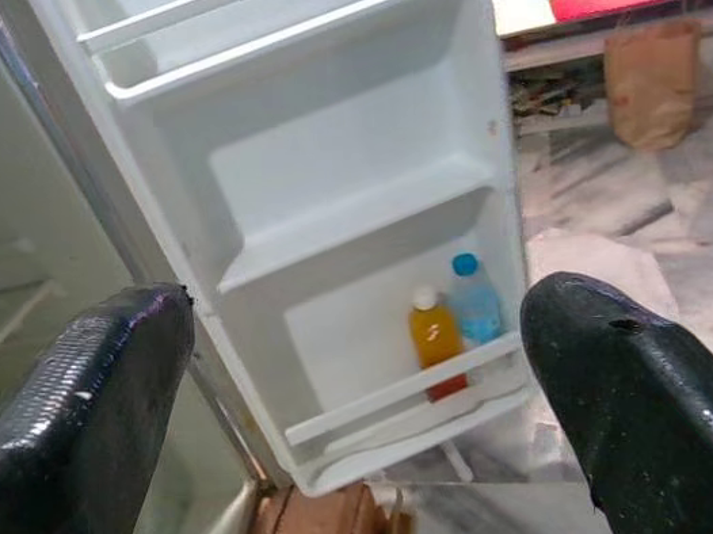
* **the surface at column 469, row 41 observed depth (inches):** 20.9
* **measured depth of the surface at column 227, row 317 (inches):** 22.5
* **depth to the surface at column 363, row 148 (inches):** 23.8
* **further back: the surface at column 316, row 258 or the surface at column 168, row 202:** surface at column 316, row 258
